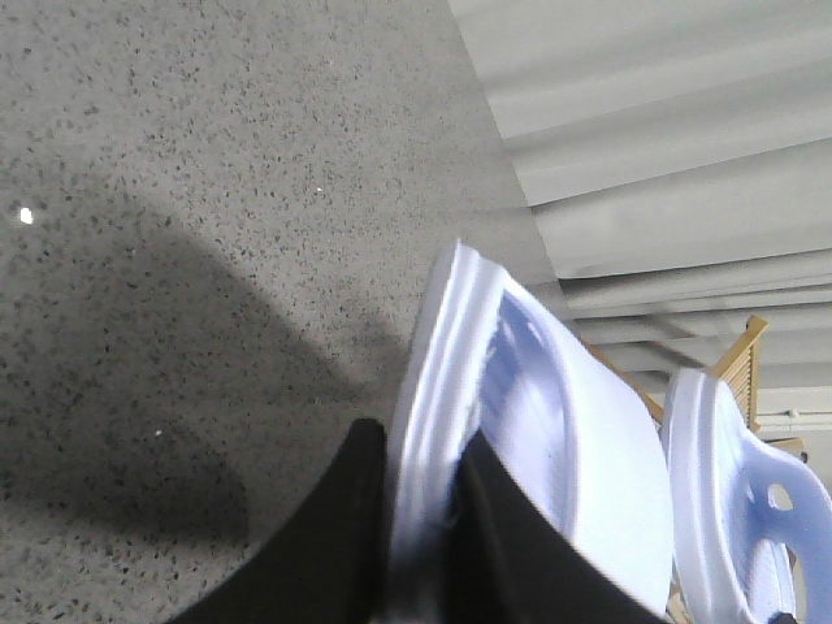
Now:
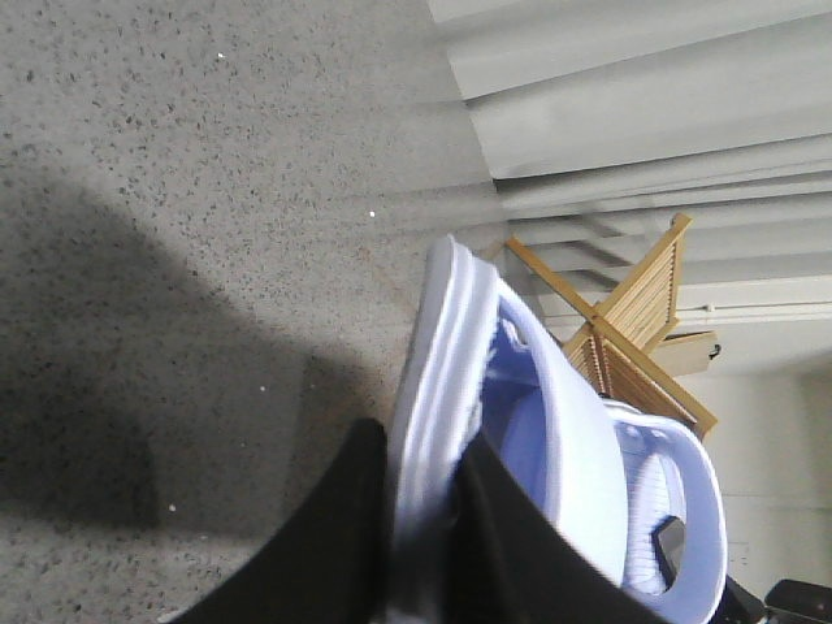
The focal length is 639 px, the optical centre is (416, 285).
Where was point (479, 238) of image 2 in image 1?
hidden
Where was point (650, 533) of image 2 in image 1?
out of view
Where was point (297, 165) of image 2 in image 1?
[376, 282]
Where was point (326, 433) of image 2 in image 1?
hidden
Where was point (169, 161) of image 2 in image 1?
[268, 288]
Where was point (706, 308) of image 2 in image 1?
[789, 414]
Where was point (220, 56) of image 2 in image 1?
[314, 191]
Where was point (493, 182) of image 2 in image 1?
[557, 282]
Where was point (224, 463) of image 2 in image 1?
hidden
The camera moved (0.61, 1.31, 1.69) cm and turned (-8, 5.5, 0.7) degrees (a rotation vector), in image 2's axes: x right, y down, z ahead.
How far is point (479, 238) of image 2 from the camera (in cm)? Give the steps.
Same point in image 1: hidden, so can't triangulate
Estimated depth ~ 83.4 cm
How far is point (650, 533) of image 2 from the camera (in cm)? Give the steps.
Same point in image 1: out of view, so can't triangulate
Estimated depth ~ 34.3 cm
